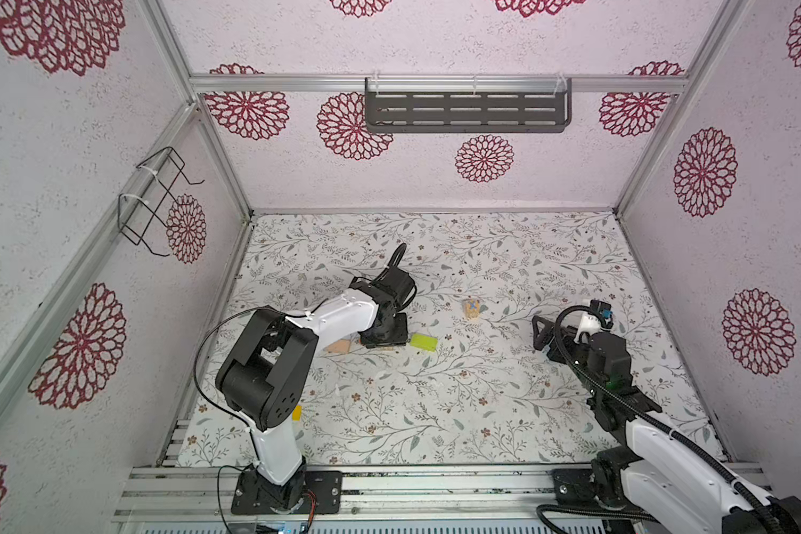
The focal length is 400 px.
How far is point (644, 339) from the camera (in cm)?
96.3
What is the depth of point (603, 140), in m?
1.10
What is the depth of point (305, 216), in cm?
124.1
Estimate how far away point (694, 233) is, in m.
0.97
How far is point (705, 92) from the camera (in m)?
0.93
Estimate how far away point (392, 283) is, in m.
0.77
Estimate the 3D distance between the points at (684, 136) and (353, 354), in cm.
99.4
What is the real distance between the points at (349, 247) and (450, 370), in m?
0.46
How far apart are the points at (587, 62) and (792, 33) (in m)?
0.35
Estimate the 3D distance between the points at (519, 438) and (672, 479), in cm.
32.4
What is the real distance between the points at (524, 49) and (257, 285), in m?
0.89
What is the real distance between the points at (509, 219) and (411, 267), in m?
0.35
